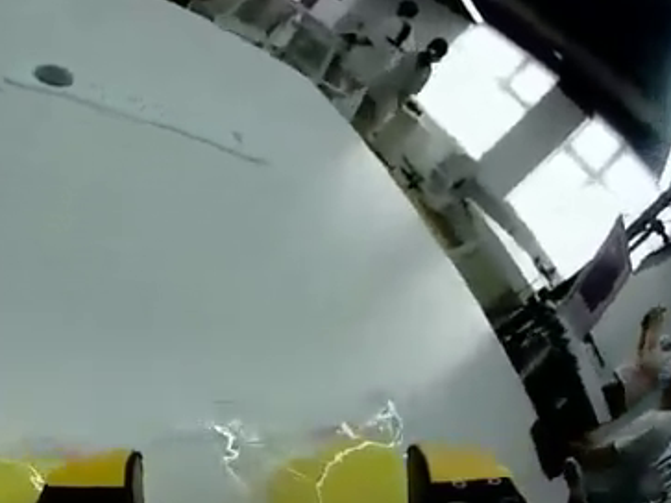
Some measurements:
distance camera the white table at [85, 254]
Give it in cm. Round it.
About 18 cm from the camera.
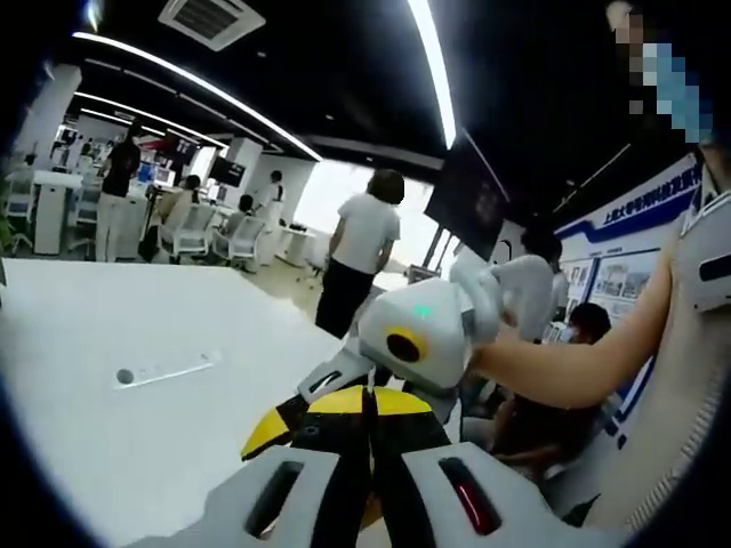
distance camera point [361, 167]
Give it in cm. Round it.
About 520 cm from the camera.
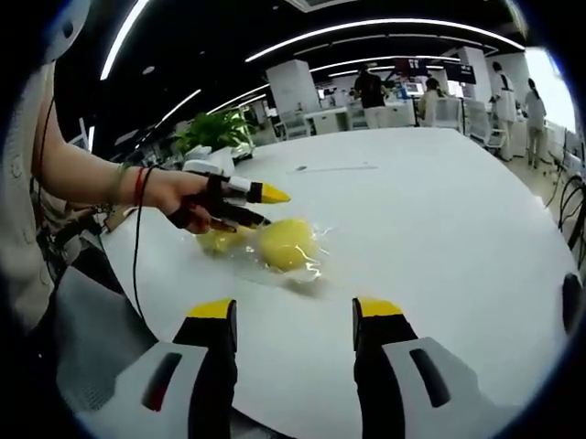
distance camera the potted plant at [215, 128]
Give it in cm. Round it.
About 75 cm from the camera.
